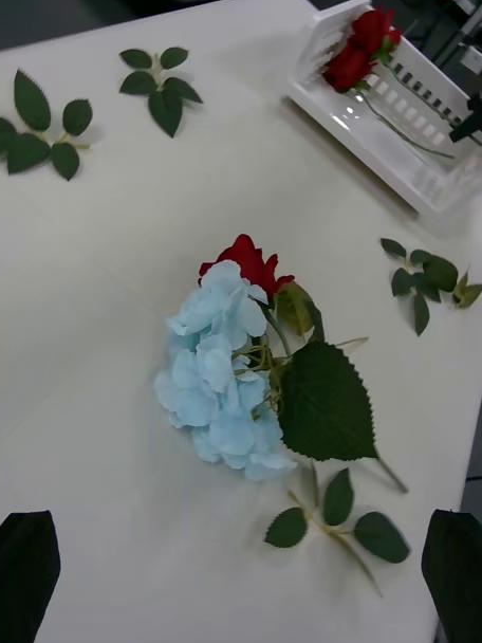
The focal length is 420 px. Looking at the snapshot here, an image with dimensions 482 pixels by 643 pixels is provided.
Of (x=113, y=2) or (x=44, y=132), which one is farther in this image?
(x=113, y=2)

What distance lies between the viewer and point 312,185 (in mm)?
611

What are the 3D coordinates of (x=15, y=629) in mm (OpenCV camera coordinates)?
(-46, 63, 84)

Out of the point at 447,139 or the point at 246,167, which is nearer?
the point at 246,167

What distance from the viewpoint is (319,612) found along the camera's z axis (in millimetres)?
341

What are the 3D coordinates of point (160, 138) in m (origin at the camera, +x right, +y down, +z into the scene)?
(-0.101, -0.231, 0.517)

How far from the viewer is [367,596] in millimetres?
364

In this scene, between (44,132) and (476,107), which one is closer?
(44,132)

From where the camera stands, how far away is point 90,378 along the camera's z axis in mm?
348

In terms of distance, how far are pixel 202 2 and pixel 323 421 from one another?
2.250 metres

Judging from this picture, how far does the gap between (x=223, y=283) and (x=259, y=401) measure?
98mm

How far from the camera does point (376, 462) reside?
43.4cm

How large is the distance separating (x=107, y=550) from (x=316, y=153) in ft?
1.976

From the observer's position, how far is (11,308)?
345mm

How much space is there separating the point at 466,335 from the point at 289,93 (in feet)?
1.536

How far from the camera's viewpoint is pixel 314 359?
1.075ft

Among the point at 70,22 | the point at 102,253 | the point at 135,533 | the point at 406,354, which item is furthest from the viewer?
the point at 70,22

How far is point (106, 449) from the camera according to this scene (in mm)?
328

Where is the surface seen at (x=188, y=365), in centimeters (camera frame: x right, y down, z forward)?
(-4.0, 3.4, 32.1)

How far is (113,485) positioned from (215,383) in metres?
0.118

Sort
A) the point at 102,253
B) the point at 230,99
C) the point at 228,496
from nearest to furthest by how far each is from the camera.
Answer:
1. the point at 228,496
2. the point at 102,253
3. the point at 230,99

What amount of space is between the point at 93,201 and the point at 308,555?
397 millimetres

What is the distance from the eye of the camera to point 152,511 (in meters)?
0.322
